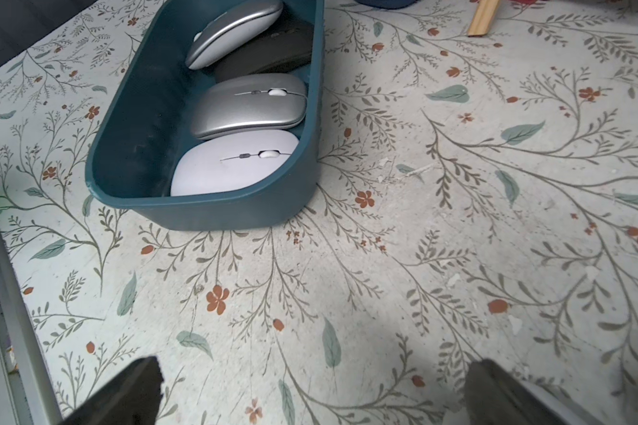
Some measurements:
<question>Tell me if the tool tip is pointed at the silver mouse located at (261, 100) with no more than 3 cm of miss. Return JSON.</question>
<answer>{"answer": false}</answer>
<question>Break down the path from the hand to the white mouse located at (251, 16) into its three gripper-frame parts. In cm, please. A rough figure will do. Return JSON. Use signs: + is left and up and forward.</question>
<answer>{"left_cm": 6, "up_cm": 9, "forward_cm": 26}</answer>
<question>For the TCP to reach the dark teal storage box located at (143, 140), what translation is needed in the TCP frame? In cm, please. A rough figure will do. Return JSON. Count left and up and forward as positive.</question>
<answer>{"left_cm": 15, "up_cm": 0, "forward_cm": 19}</answer>
